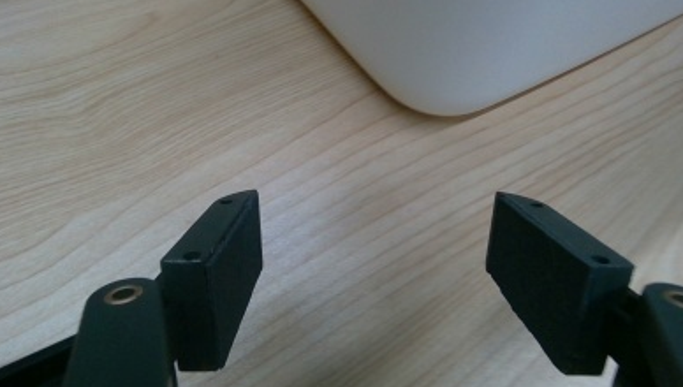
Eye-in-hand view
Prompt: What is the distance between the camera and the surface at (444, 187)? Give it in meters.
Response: 0.149

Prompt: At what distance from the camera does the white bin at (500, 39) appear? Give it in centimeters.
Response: 13.0

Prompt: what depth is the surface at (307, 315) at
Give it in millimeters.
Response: 121

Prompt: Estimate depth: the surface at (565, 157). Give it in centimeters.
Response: 16.1

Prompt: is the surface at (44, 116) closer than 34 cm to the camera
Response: Yep

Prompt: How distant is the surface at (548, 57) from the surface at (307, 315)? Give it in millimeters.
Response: 136

